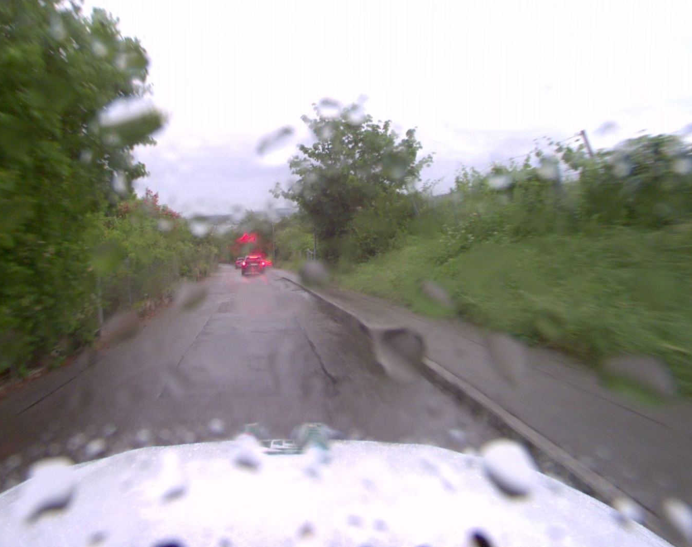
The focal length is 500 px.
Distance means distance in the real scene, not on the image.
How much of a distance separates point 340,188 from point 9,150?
2039 cm

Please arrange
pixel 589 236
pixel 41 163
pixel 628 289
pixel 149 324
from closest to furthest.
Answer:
pixel 41 163 < pixel 628 289 < pixel 589 236 < pixel 149 324

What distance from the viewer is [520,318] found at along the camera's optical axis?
7.34 metres

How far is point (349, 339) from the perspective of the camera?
854cm

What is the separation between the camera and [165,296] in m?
14.4

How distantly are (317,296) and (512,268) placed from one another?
8.45 m

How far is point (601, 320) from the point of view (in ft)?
19.1

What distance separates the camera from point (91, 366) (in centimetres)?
647

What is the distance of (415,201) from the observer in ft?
69.4

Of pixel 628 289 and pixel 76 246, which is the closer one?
pixel 76 246

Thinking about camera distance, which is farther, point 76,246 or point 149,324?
point 149,324

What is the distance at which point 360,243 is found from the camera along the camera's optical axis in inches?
814

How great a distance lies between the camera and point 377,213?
21.9m

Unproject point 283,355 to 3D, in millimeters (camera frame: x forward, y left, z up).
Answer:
(7276, 942, -1164)

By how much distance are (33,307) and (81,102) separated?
8.73ft

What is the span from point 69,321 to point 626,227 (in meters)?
8.10

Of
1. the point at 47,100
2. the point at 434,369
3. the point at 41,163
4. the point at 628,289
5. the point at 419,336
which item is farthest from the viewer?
the point at 419,336

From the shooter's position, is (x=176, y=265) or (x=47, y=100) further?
(x=176, y=265)

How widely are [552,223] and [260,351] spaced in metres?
6.90

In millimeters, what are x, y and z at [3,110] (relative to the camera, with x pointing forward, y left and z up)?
(3814, 2895, 1354)

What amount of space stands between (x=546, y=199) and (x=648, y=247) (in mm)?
4520

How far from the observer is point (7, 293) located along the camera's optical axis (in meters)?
5.67

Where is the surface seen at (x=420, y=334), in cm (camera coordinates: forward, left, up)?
(816, -111, -92)
